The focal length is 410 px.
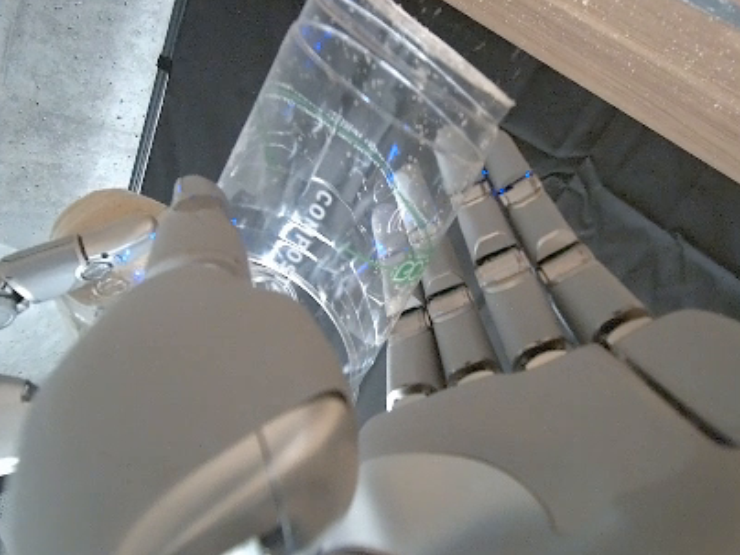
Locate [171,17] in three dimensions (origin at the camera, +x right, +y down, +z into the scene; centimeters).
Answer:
(-38.6, -47.1, 83.7)

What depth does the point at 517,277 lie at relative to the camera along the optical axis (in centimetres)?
10.7

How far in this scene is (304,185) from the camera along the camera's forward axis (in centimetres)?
11.5

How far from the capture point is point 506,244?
0.113 metres

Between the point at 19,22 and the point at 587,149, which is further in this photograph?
the point at 19,22

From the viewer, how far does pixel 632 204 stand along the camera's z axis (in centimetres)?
42.5

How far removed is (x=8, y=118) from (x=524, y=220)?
0.987 meters

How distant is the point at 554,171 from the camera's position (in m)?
0.466

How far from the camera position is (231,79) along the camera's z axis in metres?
0.761

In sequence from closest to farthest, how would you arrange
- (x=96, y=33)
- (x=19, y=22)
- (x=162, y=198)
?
(x=19, y=22) → (x=96, y=33) → (x=162, y=198)

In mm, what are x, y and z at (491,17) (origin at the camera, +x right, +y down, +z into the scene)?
(135, -263, 437)

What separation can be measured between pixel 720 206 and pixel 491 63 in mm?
293

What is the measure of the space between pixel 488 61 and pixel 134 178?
82.8 centimetres

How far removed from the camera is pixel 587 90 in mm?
441

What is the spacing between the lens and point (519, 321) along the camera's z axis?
0.326 feet

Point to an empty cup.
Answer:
(348,176)

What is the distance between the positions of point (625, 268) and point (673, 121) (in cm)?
14.7

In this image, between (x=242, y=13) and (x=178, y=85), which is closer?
(x=242, y=13)
